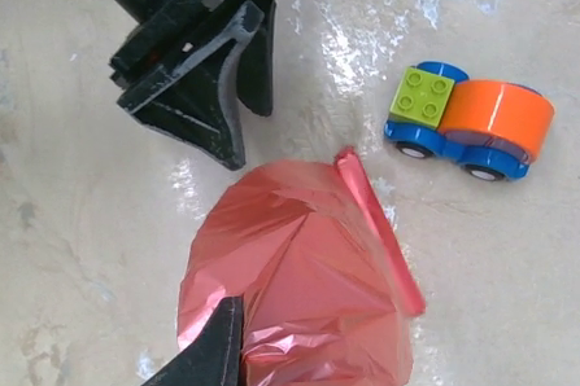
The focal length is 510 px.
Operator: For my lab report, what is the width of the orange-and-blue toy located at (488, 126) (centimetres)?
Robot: It measures about 5.5 cm.
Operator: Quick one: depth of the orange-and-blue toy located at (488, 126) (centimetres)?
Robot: It's 29.7 cm away.
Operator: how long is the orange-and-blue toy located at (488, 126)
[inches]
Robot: Roughly 3.6 in.
